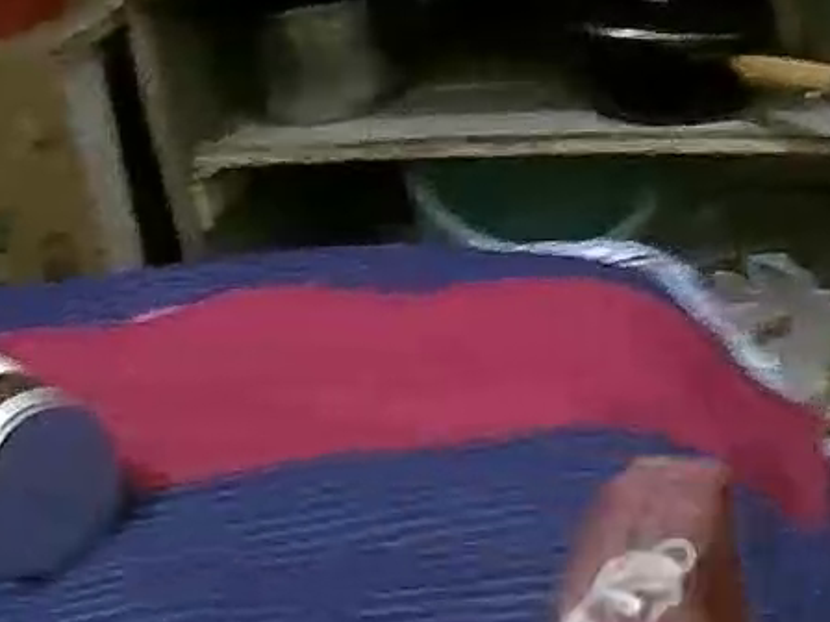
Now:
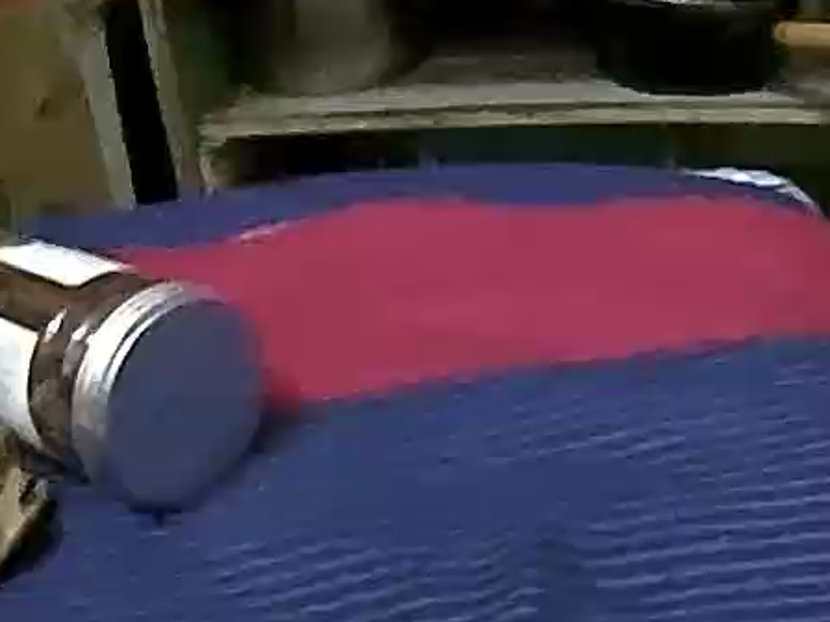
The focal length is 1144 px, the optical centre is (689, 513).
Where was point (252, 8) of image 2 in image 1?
[247, 39]
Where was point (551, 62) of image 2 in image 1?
[532, 89]
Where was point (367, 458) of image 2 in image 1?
[196, 538]
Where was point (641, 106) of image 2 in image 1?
[613, 136]
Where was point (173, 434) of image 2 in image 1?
[34, 519]
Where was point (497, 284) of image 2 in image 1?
[337, 371]
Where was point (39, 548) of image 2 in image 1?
out of view
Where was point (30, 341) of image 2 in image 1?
out of view
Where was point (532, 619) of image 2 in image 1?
out of view
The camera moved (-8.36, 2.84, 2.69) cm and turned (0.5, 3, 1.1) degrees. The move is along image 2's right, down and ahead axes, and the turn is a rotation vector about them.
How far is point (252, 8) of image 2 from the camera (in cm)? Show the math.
In image 1: (247, 39)
Lens distortion: too large to triangulate
Estimated depth ≈ 91.8 cm
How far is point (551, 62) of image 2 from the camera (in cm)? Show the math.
In image 1: (532, 89)
Lens distortion: too large to triangulate
Estimated depth ≈ 99.4 cm
